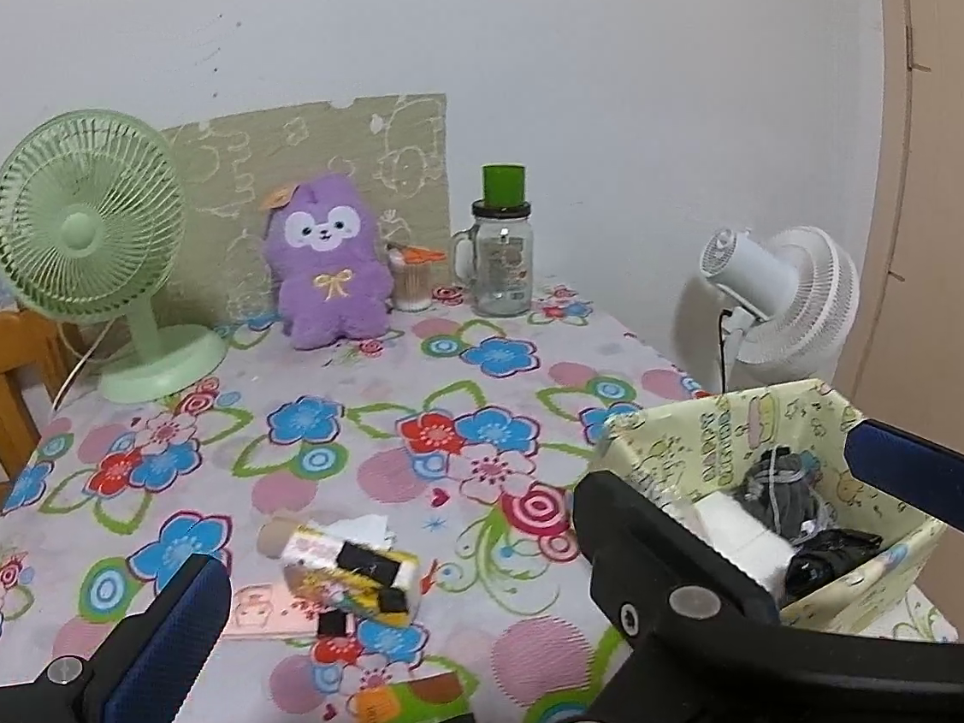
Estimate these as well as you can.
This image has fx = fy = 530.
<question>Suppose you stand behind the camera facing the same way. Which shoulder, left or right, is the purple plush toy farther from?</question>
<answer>right</answer>
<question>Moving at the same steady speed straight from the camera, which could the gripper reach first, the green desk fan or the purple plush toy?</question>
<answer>the green desk fan</answer>
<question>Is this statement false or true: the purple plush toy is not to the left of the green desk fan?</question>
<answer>true</answer>
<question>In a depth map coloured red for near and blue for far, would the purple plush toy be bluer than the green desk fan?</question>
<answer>yes</answer>
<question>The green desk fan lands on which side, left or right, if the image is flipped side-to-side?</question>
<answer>right</answer>
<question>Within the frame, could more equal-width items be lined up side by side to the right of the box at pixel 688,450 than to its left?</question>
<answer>no</answer>
